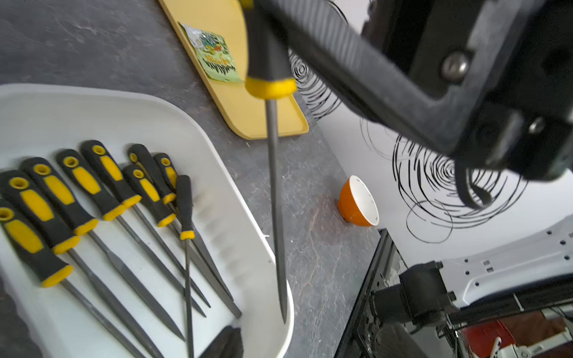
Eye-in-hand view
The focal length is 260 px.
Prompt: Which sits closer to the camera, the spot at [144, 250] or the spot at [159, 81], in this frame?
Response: spot at [144, 250]

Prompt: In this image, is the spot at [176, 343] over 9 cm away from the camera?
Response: yes

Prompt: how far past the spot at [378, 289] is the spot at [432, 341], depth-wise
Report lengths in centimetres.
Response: 11.0

